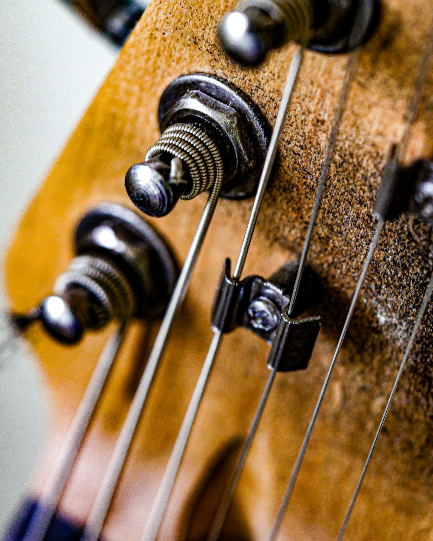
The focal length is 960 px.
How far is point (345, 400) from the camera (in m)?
0.11
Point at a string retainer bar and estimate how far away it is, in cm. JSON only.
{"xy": [270, 313], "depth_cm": 10.3}
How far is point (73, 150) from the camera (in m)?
0.12
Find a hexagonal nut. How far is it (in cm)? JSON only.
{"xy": [224, 124], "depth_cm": 9.9}
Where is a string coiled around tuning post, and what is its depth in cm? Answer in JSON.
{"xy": [98, 289], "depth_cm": 11.6}
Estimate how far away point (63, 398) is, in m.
0.14
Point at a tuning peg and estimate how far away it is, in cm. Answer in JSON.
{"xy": [108, 276], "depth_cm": 11.7}
